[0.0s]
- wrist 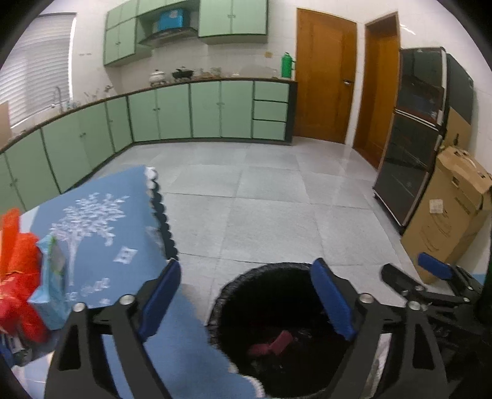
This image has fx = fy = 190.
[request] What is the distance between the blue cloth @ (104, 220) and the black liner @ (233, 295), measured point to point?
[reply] 296 millimeters
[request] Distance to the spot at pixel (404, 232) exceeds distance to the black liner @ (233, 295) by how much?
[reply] It's 445 millimeters deeper.
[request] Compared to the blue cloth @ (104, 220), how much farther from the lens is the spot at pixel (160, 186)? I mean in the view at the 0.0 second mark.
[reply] 1060 millimeters behind.
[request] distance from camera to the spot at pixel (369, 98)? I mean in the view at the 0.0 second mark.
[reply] The camera is 1806 millimeters from the spot at pixel (369, 98).
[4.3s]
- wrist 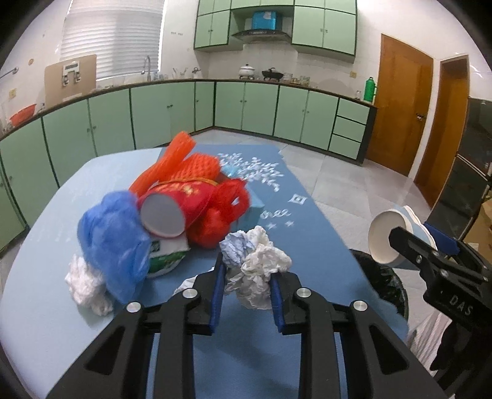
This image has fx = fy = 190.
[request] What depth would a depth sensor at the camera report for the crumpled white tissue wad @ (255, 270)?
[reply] Depth: 98 millimeters.
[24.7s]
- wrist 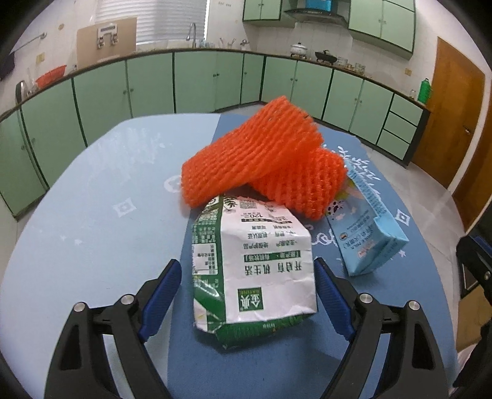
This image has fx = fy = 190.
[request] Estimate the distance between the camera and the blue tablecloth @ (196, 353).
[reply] That's 88 millimeters.
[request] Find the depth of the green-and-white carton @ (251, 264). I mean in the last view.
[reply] 104 millimeters or so.
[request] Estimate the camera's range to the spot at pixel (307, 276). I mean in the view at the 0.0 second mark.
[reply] About 416 millimeters from the camera.
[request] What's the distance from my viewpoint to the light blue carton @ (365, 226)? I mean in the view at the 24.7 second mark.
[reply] About 131 millimeters from the camera.
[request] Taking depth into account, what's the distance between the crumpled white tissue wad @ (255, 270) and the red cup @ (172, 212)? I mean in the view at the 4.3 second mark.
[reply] roughly 99 millimeters
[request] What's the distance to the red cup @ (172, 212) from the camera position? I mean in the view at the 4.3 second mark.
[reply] I'd say 160 millimeters.
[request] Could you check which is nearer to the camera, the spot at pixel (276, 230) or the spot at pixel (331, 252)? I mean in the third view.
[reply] It's the spot at pixel (276, 230).
